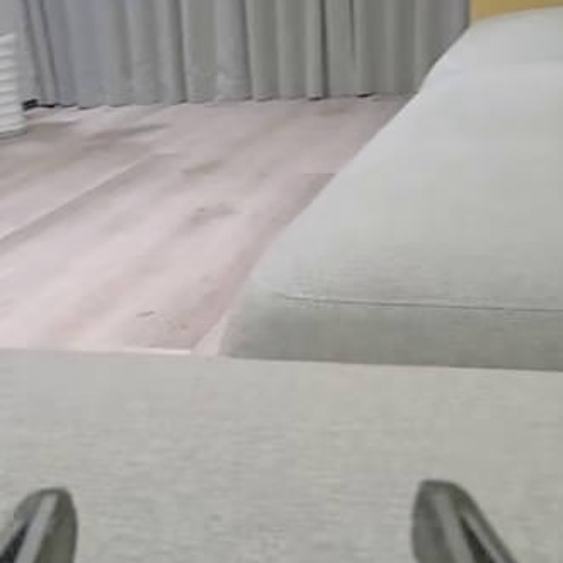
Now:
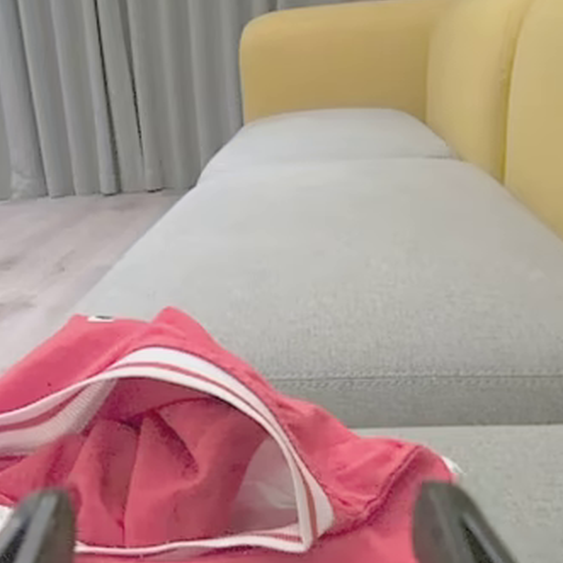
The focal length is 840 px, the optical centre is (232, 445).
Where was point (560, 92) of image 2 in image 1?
out of view
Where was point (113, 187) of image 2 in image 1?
[319, 92]
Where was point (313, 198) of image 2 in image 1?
out of view
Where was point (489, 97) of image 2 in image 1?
out of view
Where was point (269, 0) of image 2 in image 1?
out of view
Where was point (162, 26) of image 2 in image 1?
out of view
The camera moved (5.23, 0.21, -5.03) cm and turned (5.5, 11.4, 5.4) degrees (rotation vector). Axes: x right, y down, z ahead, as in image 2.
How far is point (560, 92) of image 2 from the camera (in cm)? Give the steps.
In image 1: out of view, so can't triangulate
Depth ≈ 113.2 cm
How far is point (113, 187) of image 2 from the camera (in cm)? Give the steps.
In image 1: (319, 92)
Lens distortion: small
Without the rotation = (319, 92) rotated by (-5.5, -11.4, -5.4) degrees = (122, 184)
Parallax in x = 122 − 113 = 9 px, too small to triangulate
Depth ≈ 374.4 cm
